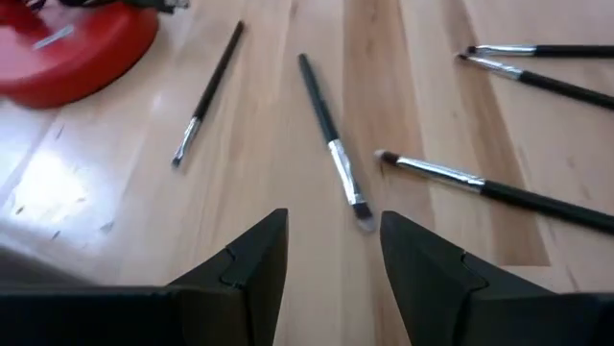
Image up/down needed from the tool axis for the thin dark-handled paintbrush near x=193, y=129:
up
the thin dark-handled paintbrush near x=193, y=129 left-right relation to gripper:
left
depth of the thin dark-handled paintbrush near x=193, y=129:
20.2 centimetres
